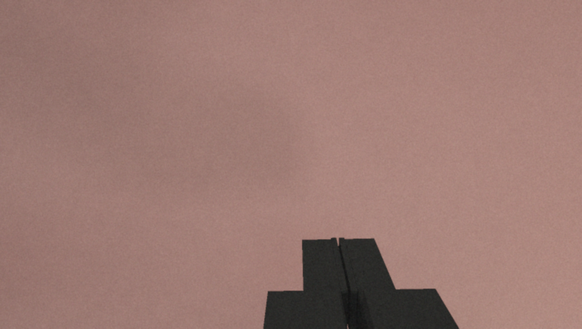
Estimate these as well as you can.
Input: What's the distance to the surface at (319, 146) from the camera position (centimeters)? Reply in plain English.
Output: From where the picture was taken, the surface at (319, 146) is about 21.1 centimeters away.
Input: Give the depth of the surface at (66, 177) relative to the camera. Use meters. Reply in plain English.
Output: In camera coordinates, the surface at (66, 177) has a depth of 0.205 meters.
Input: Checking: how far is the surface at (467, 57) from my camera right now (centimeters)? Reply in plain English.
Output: The z-distance from the camera to the surface at (467, 57) is 22.4 centimeters.
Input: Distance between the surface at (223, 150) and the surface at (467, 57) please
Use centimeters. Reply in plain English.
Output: Straight-line distance, the surface at (223, 150) to the surface at (467, 57): 18.3 centimeters.
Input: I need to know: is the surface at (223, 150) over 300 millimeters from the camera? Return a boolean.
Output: False
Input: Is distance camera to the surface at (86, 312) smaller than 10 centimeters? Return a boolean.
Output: False
